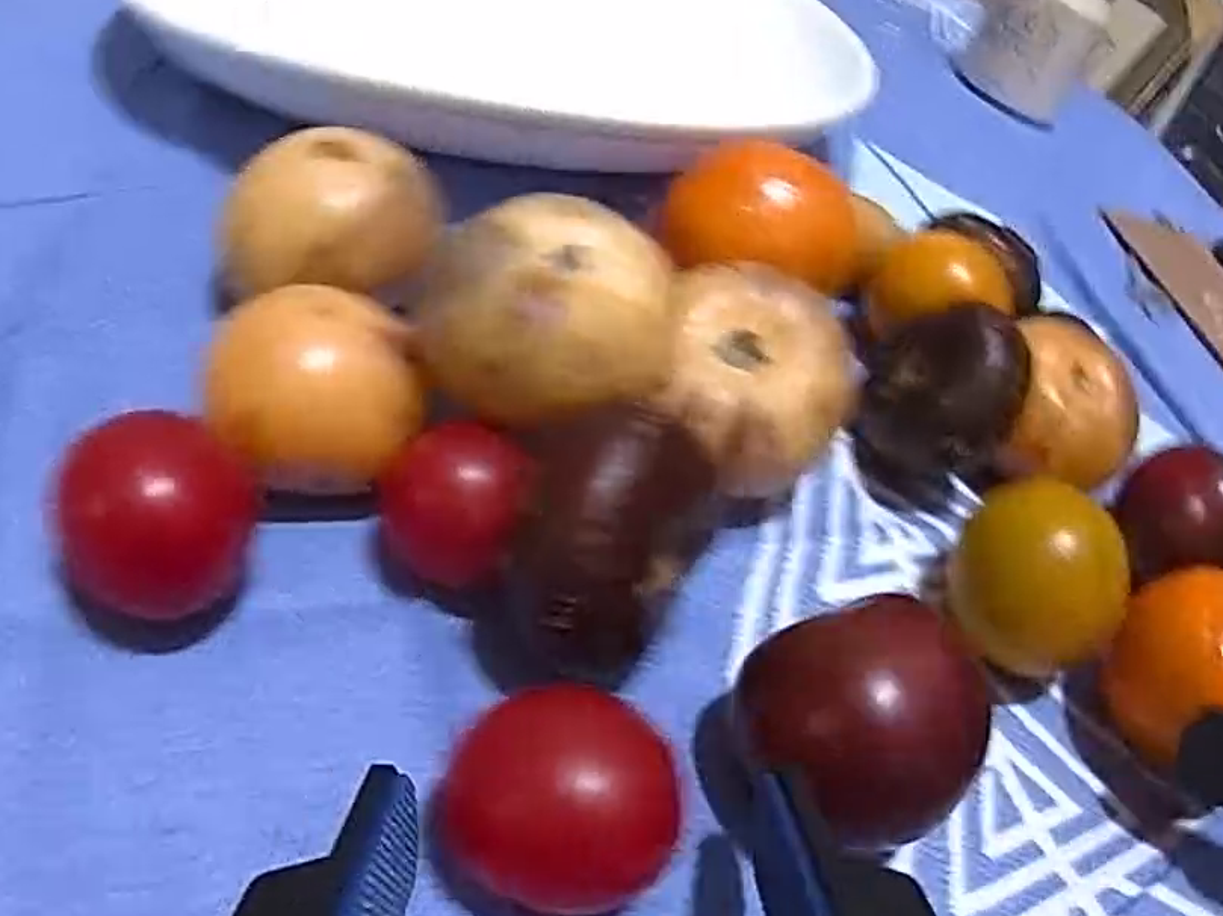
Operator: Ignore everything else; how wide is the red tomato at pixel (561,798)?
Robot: About 3.0 cm
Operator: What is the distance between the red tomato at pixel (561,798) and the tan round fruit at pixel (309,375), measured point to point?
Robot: About 7.6 cm
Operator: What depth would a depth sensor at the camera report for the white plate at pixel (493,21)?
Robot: About 29.1 cm
